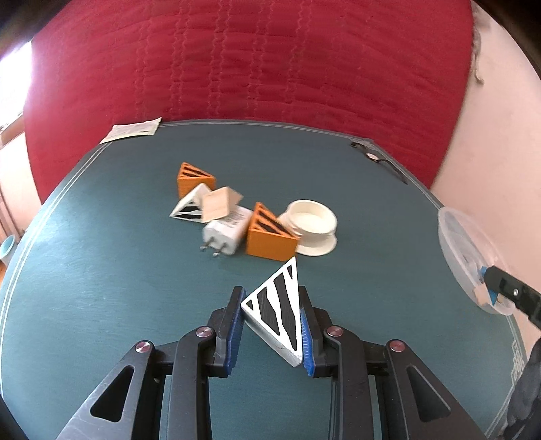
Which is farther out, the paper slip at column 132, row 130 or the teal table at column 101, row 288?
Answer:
The paper slip is the more distant one.
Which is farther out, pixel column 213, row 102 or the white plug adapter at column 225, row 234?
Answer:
Pixel column 213, row 102 is the more distant one.
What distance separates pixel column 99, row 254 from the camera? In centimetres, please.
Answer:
Approximately 15.1 centimetres.
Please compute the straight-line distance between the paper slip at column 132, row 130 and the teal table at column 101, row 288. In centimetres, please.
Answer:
Roughly 42.4 centimetres in a straight line.
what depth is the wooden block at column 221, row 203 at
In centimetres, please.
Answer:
17.7 centimetres.
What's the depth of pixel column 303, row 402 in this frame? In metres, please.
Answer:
It's 0.104 metres away.
